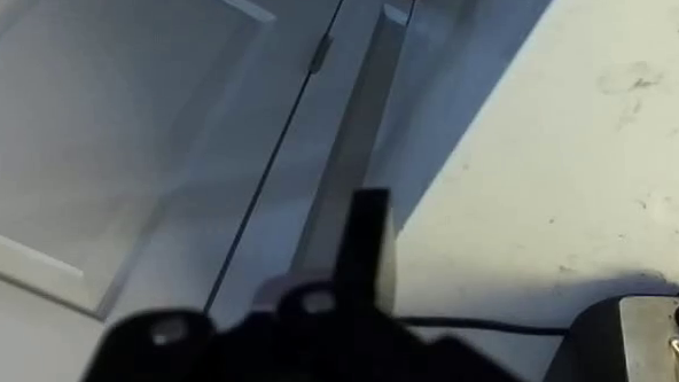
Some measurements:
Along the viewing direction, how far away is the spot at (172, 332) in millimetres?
106

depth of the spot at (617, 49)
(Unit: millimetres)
478

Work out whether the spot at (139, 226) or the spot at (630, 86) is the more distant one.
spot at (139, 226)

